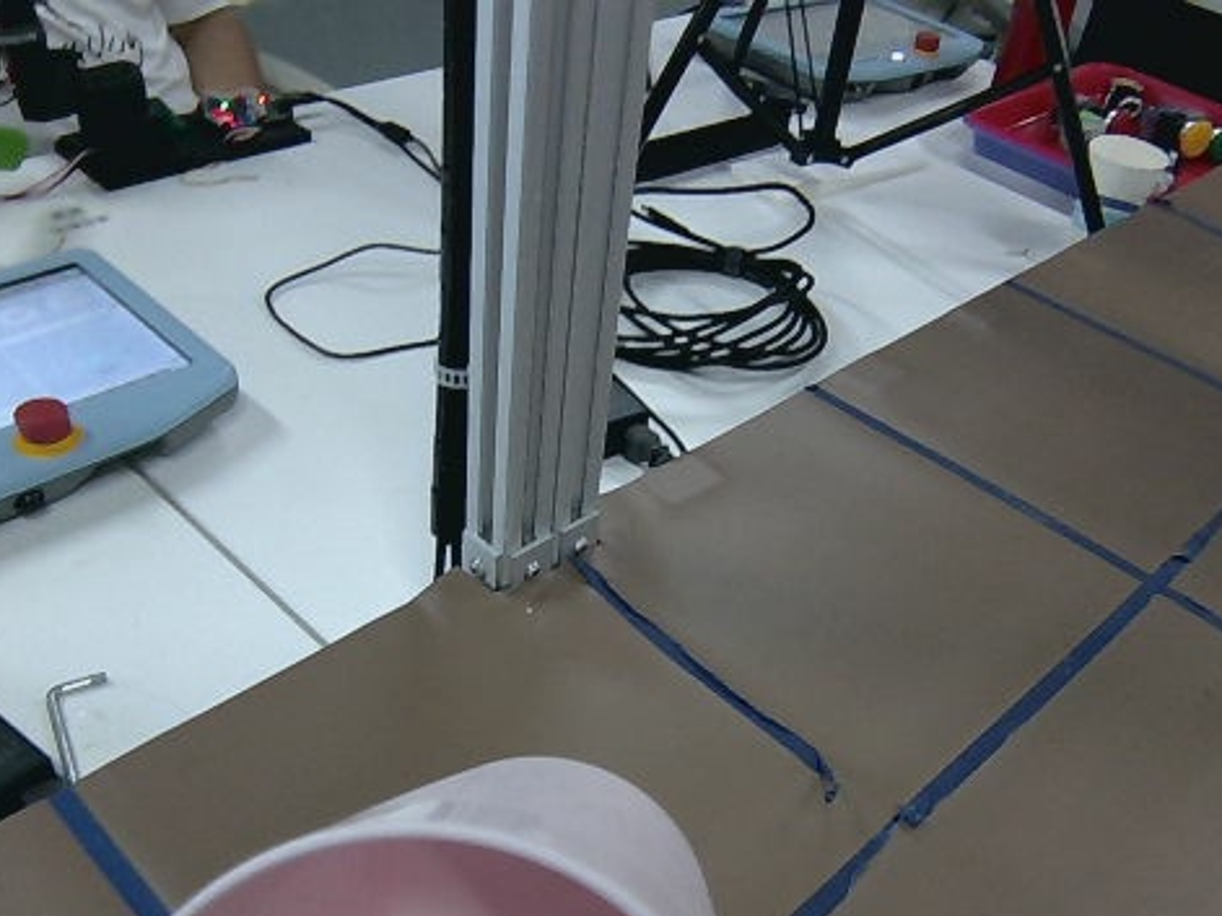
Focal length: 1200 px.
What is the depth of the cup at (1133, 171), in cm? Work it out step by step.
Real size ≈ 7.2 cm
Edge pixels: (1092, 178), (1172, 165)
Size in the image = √((1172 − 1092)² + (178 − 165)²) = 81 px
Distance from the camera = focal length × real size ÷ size in the image = 1200 × 7.2 ÷ 81 = 106.7 cm
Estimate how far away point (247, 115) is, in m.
1.075
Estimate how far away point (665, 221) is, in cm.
101.0
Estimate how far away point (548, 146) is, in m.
0.435
